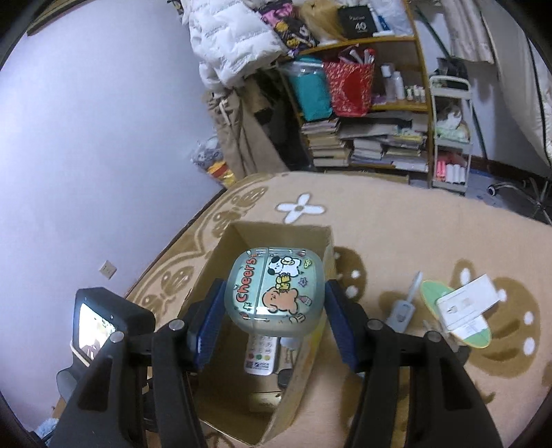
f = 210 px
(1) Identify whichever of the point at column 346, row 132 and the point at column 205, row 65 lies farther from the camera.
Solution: The point at column 346, row 132
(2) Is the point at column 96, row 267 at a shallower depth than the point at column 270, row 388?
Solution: No
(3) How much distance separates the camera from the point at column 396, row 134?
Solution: About 81.4 centimetres
